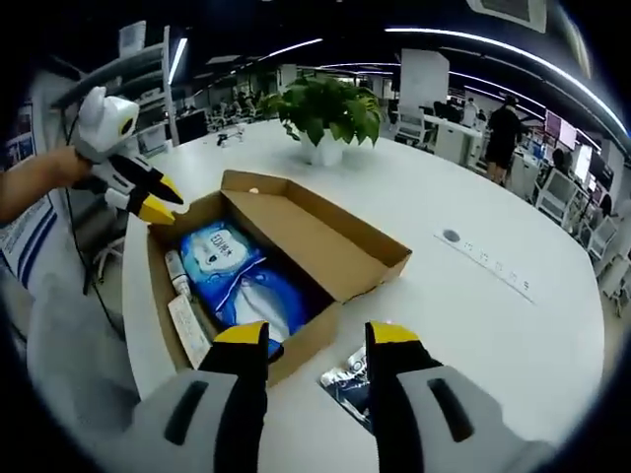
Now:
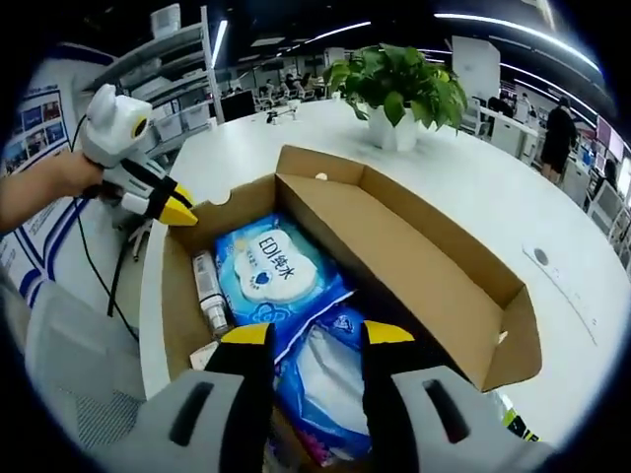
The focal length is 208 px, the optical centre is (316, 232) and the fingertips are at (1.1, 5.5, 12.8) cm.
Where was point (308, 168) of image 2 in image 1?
[244, 185]
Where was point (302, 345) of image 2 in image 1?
[236, 292]
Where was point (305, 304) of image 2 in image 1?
[239, 268]
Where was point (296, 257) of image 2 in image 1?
[234, 244]
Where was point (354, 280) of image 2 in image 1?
[270, 253]
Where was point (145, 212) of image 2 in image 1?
[126, 207]
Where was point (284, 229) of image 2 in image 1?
[228, 229]
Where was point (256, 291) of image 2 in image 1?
[209, 266]
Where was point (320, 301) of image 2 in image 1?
[248, 264]
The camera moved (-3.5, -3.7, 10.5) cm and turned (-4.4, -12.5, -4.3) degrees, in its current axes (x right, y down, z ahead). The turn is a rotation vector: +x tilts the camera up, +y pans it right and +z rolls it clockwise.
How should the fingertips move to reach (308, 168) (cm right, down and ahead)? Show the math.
Same point in image 1: (244, 185)
Lens distortion: too large to triangulate
Depth by eye ≈ 27.8 cm
Right of the camera ≈ -1.1 cm
Down from the camera ≈ -8.8 cm
Offset = (right, down, depth) − fingertips = (-1.1, -8.8, 27.8) − (1.1, 5.5, 12.8) = (-2.2, -14.3, 15.0) cm
Between the fingers? no
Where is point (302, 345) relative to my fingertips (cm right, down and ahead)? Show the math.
Same point in image 1: (236, 292)
Lens distortion: too large to triangulate
Depth by eye ≈ 13.7 cm
Right of the camera ≈ -1.0 cm
Down from the camera ≈ 8.3 cm
Offset = (right, down, depth) − fingertips = (-1.0, 8.3, 13.7) − (1.1, 5.5, 12.8) = (-2.1, 2.8, 0.9) cm
Between the fingers? no
